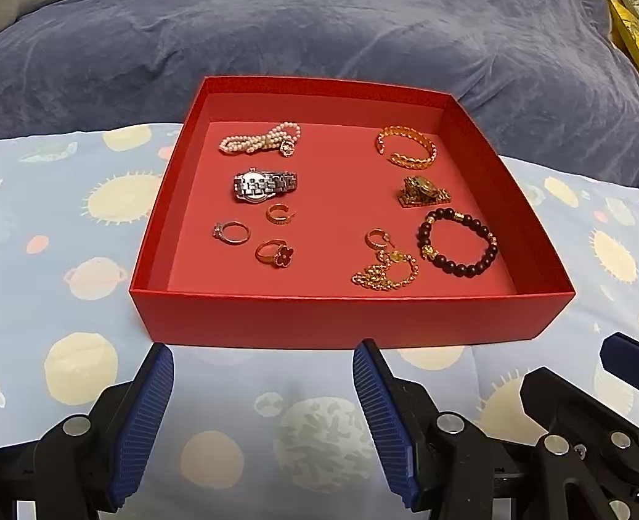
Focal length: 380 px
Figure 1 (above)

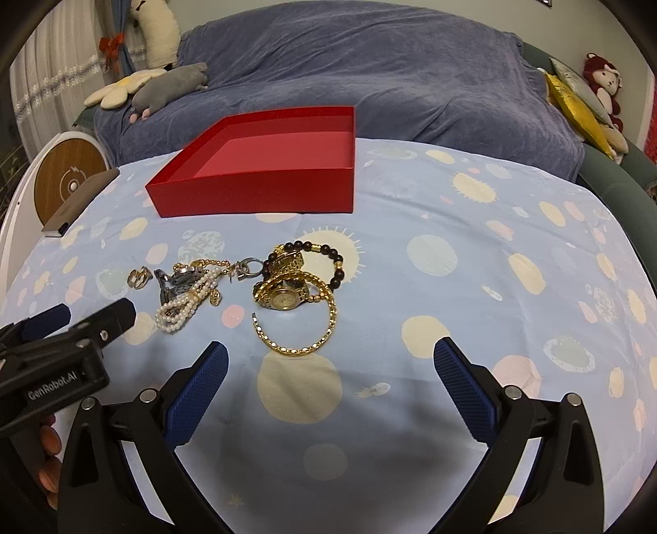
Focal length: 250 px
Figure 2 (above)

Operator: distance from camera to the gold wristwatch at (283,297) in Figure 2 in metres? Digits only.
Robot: 0.171
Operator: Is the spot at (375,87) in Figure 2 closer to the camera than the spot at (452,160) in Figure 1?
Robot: nope
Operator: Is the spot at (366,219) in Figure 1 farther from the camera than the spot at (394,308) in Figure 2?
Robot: yep
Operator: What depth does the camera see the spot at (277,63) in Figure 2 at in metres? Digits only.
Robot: 0.895
